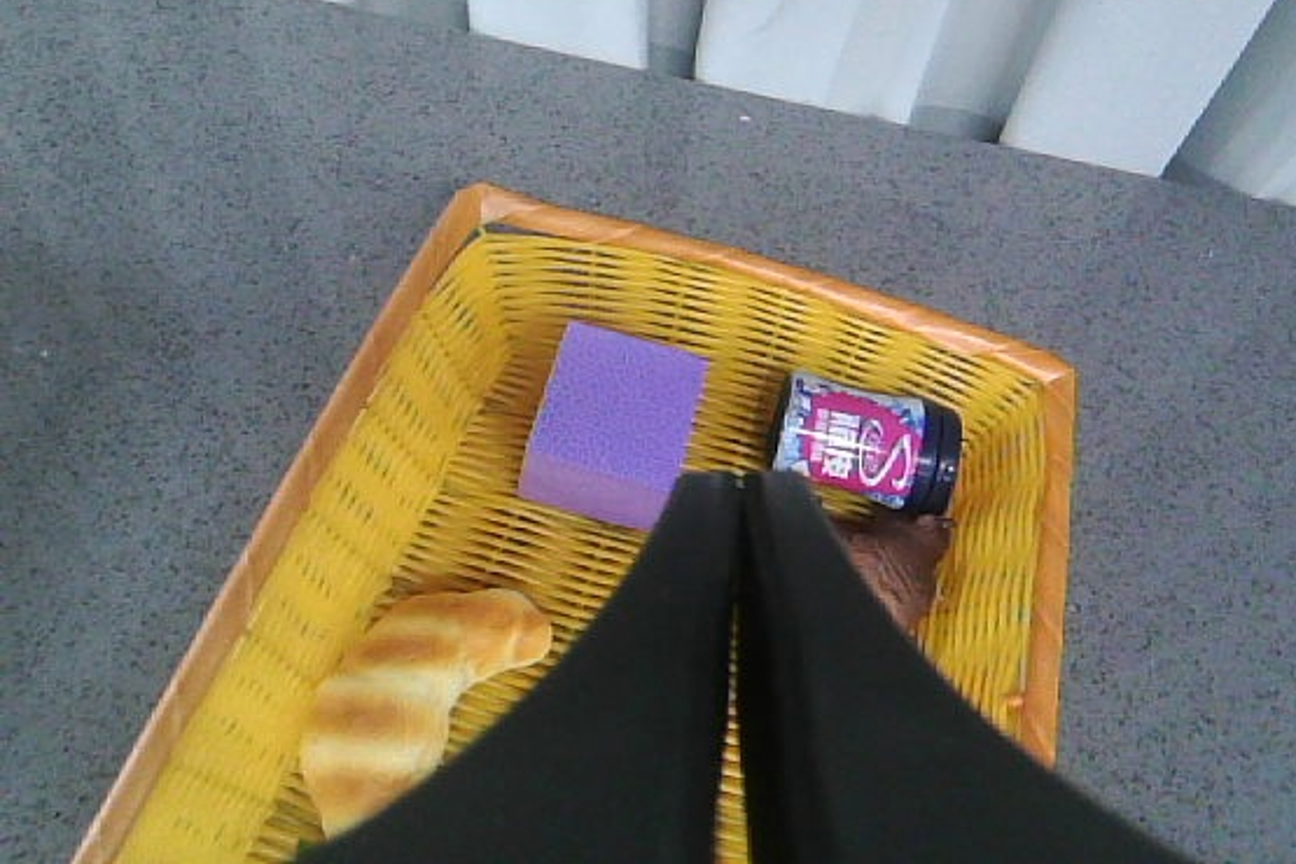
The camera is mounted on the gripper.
How much length does the jar seen at (x=869, y=444) have? Lengthwise, the jar seen at (x=869, y=444) comes in at around 79 millimetres.
The jar seen at (x=869, y=444): how wide? To grasp the jar seen at (x=869, y=444), the gripper must open about 45 millimetres.
Depth reading at the yellow basket seen at (x=1040, y=444)? The picture puts the yellow basket seen at (x=1040, y=444) at a depth of 493 millimetres.
In this picture, how far from the camera is the purple block seen at (x=612, y=423)? The distance between the lens and the purple block seen at (x=612, y=423) is 452 millimetres.
Which is the far one, the croissant seen at (x=421, y=666) or the jar seen at (x=869, y=444)? Of the croissant seen at (x=421, y=666) and the jar seen at (x=869, y=444), the one farther from the camera is the jar.
